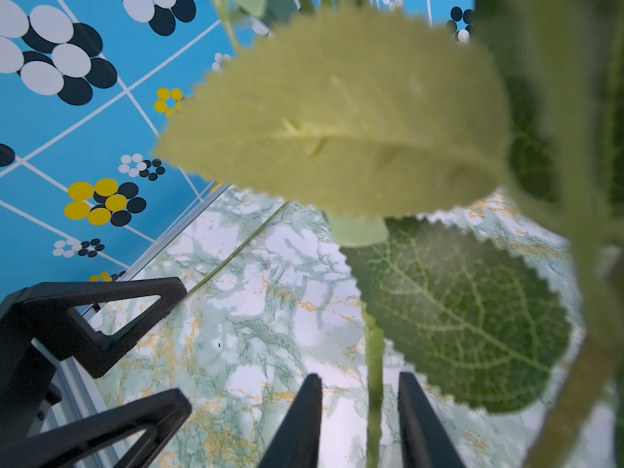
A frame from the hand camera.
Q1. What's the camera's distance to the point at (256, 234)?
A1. Roughly 18.9 inches.

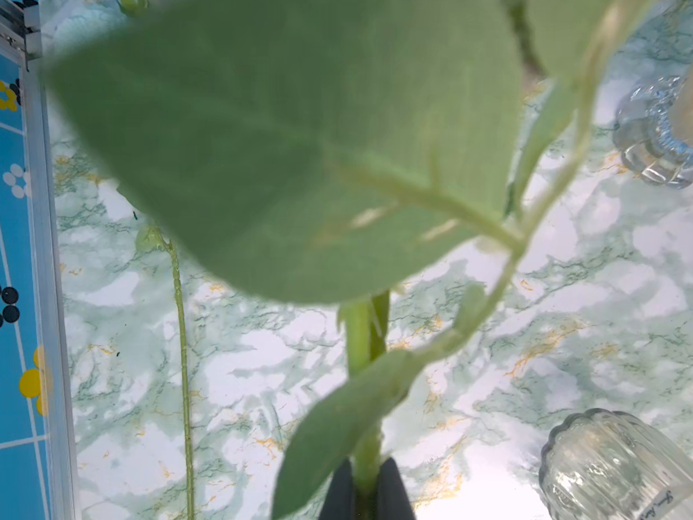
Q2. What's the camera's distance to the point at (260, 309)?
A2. Roughly 13.8 inches.

